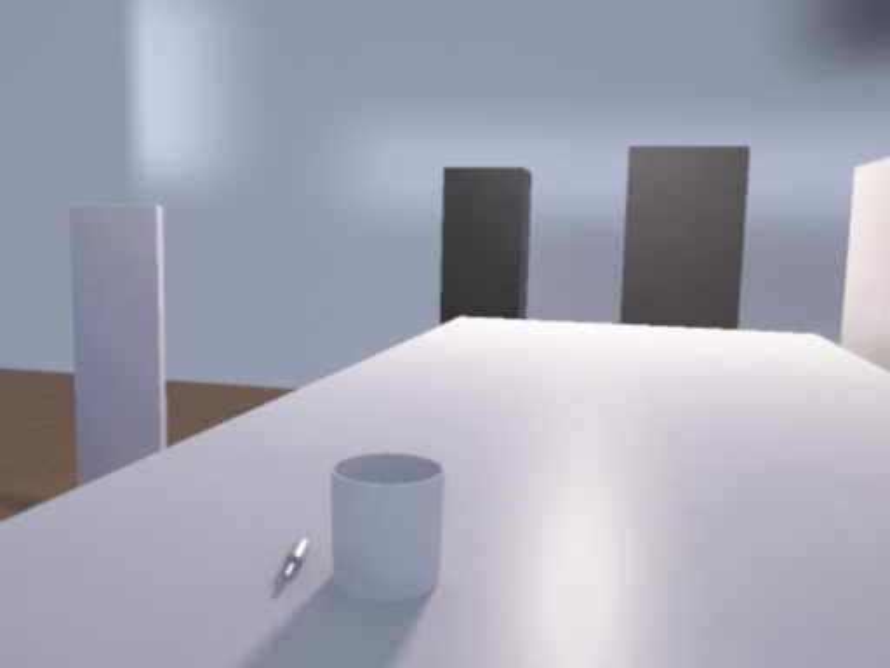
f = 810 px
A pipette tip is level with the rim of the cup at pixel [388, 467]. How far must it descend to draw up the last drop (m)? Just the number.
0.049
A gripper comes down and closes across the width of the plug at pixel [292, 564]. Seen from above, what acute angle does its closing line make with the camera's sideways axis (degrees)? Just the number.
1
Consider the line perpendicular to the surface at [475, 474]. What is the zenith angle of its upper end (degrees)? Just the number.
0
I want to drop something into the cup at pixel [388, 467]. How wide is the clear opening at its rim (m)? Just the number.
0.053
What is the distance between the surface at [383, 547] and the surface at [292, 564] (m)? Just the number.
0.057
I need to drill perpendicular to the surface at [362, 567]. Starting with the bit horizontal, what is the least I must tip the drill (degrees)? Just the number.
2
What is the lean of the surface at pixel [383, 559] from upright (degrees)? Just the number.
2
